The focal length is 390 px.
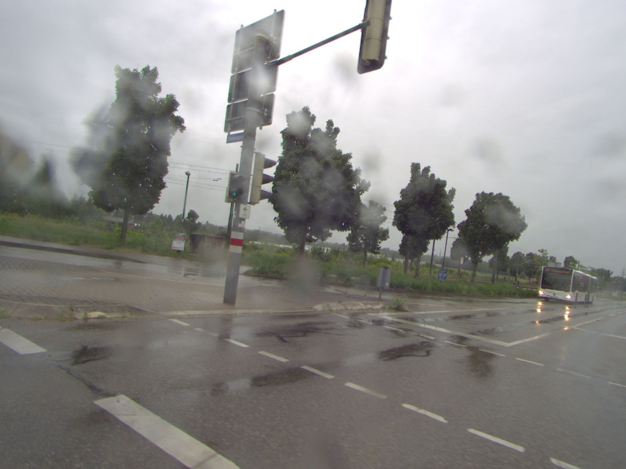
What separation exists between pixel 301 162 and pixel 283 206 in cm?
311

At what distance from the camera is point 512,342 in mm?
8644

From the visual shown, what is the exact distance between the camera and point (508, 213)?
34801 mm

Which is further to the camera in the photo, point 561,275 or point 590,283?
point 590,283

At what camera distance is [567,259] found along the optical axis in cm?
7154

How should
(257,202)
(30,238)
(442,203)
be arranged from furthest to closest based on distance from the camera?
(442,203) > (30,238) > (257,202)

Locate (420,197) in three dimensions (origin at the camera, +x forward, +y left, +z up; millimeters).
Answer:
(28465, -8070, 2673)

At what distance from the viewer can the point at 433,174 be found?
1084 inches

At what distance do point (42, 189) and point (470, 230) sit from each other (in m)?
68.6

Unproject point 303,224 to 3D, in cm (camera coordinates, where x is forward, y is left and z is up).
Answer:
(2246, 53, 55)

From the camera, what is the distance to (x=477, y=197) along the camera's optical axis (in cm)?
3782

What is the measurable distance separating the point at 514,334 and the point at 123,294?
9.60 meters

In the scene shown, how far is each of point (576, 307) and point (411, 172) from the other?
63.8 feet

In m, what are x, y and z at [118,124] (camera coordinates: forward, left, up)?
(20.79, 10.05, 5.46)

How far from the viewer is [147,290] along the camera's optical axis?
30.4ft

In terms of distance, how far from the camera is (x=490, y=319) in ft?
42.9

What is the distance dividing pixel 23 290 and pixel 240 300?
4079mm

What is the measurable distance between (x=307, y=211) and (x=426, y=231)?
10.2 m

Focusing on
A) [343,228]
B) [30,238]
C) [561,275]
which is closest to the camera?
[30,238]

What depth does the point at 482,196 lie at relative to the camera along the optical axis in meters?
36.9

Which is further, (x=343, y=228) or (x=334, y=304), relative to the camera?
(x=343, y=228)

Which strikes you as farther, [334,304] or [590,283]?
[590,283]

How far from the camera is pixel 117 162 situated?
20245 mm
